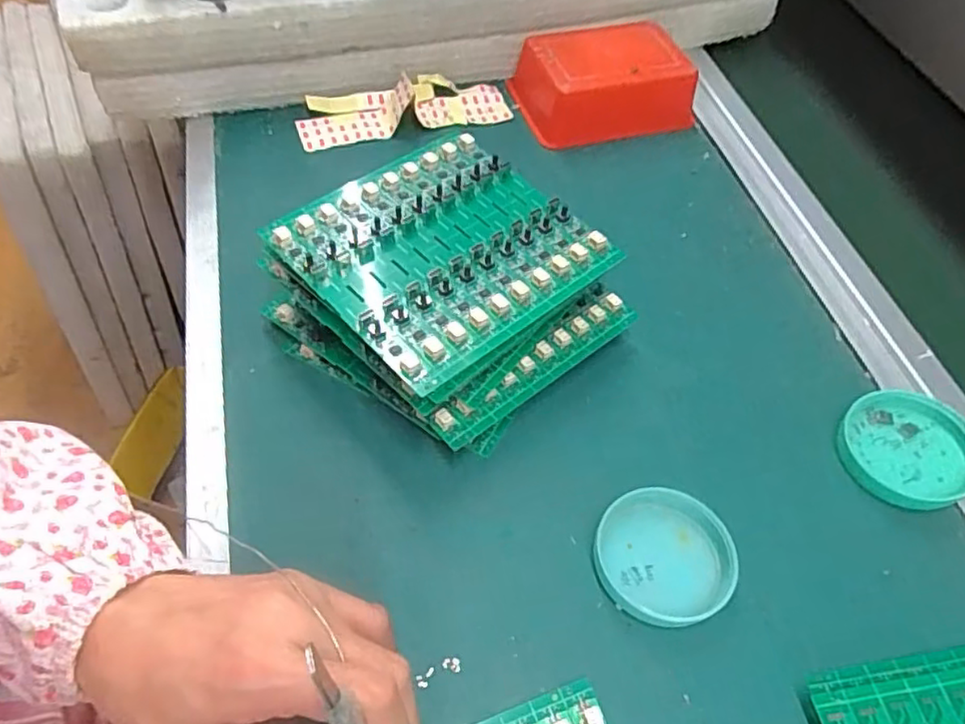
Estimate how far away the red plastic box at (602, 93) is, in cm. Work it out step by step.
Endpoints: (511, 98), (697, 71)
Actual size ≈ 14.5 cm
Size in the image = √((697 − 511)² + (98 − 71)²) = 188 px
Focal length ≈ 650 px
Depth = focal length × actual size ÷ size in the image = 650 × 14.5 ÷ 188 = 50.1 cm
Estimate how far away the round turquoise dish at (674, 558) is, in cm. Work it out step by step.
Endpoints: (592, 558), (738, 558)
Actual size ≈ 6.9 cm
Size in the image = 738 − 592 = 146 px
Depth = focal length × actual size ÷ size in the image = 650 × 6.9 ÷ 146 = 30.7 cm
